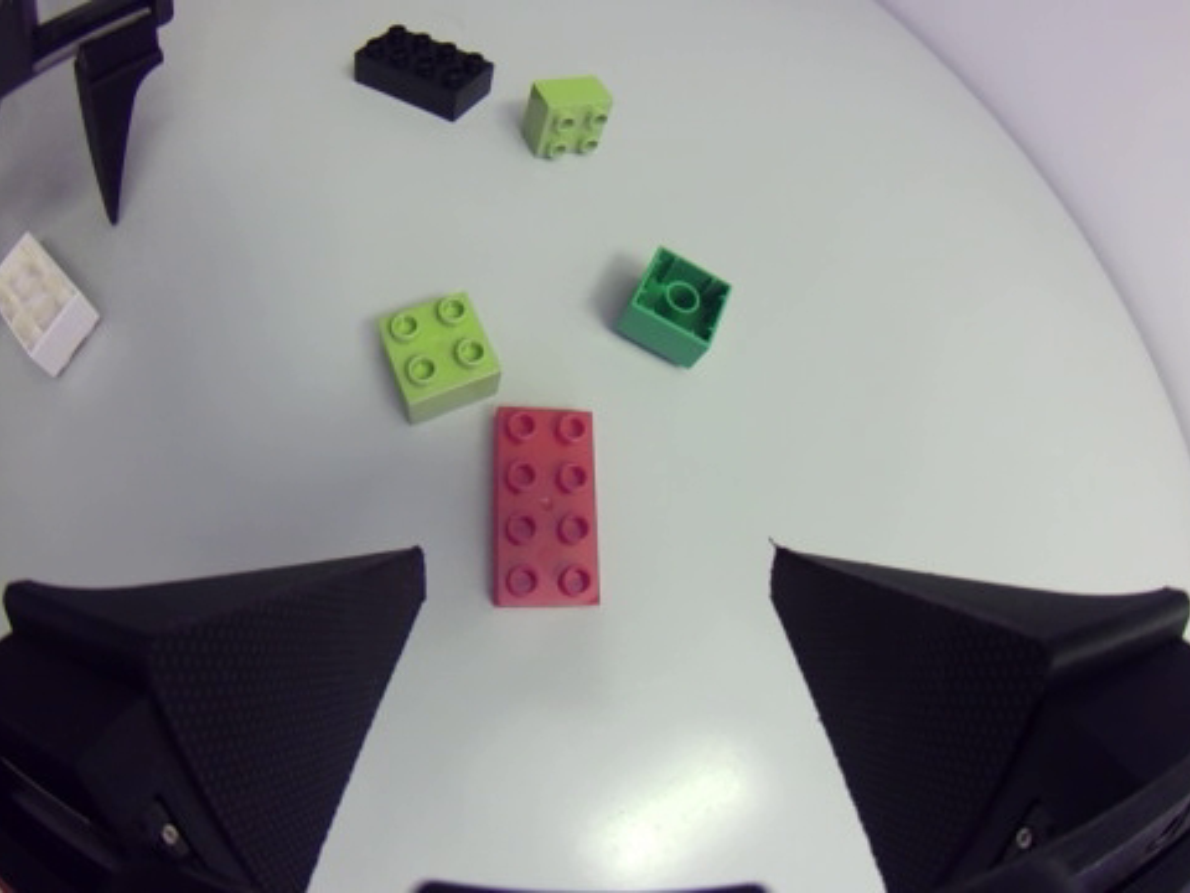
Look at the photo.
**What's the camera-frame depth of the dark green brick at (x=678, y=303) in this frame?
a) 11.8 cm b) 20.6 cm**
b

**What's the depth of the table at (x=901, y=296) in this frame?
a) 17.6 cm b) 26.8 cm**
b

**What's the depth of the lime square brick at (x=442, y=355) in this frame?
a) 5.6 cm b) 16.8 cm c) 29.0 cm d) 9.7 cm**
b

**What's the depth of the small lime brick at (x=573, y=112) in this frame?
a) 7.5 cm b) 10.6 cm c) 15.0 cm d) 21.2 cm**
d

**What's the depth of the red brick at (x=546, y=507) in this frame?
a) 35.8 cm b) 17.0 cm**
b

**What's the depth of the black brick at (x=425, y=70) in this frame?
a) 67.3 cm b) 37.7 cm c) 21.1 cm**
c

